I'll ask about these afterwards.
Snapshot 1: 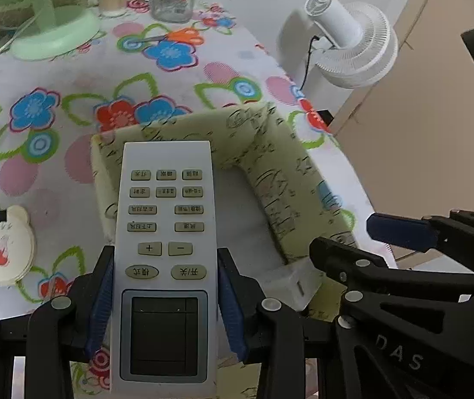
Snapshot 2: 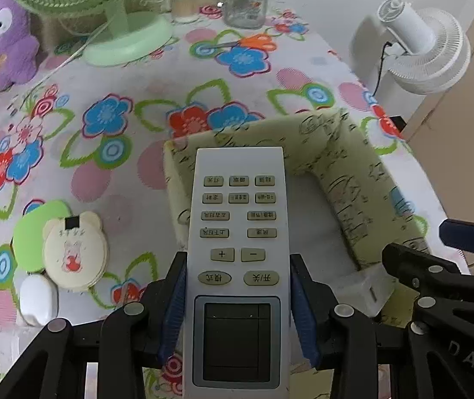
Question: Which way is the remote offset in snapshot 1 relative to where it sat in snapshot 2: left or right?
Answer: left

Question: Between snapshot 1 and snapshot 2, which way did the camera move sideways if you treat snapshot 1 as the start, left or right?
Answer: left

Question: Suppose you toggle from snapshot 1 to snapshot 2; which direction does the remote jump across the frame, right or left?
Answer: right

